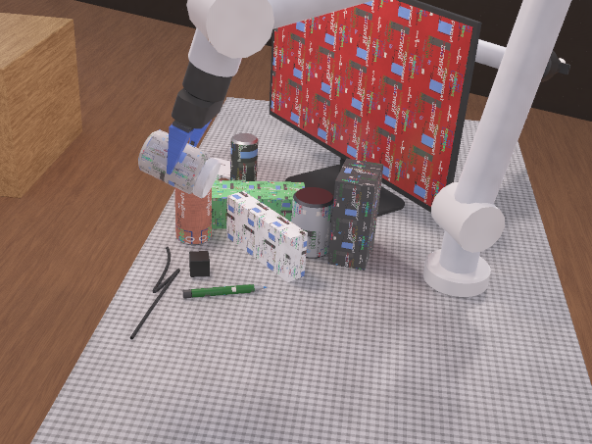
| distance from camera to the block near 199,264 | 4.4 feet. |
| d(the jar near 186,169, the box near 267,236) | 1.1 feet. |
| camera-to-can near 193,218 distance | 4.6 feet. |
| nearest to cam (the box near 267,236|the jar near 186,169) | The jar. |
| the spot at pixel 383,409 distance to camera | 3.6 feet. |
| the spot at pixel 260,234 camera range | 4.5 feet. |
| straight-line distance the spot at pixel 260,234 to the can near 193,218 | 0.4 feet. |
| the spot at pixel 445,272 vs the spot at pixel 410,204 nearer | The spot at pixel 445,272. |
